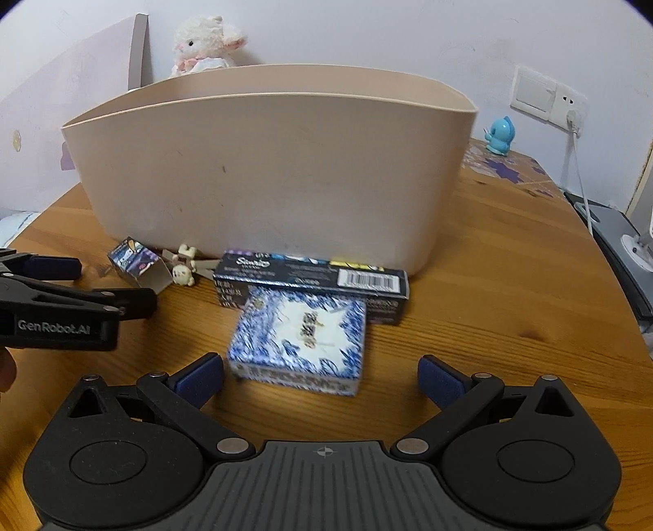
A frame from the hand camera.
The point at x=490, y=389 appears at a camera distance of 7.9 cm.
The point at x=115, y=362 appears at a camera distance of 15.0 cm.
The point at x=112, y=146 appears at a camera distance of 13.7 cm.
